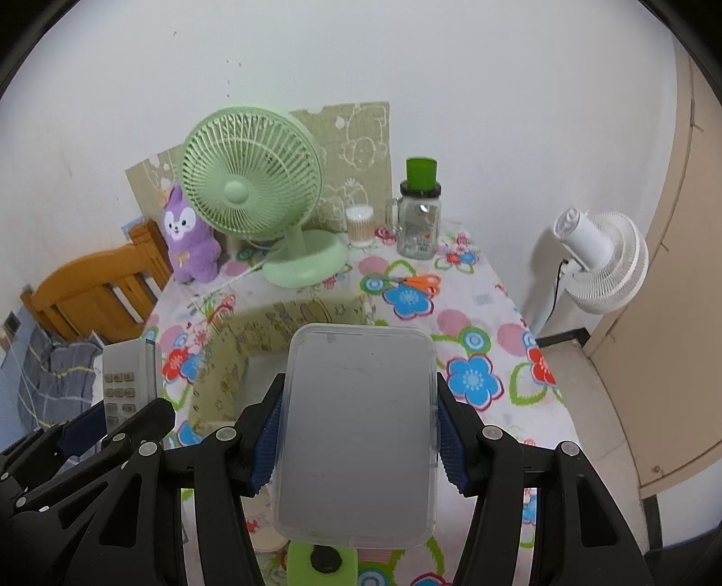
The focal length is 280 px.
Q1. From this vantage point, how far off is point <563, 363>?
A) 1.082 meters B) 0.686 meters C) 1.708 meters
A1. A

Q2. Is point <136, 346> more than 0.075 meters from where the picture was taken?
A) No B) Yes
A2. B

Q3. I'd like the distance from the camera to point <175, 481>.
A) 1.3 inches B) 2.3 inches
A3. B

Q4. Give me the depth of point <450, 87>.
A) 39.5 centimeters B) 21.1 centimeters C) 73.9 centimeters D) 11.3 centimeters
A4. A

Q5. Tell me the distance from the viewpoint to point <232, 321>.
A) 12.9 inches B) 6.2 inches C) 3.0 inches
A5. A

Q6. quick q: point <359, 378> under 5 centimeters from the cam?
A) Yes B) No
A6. B

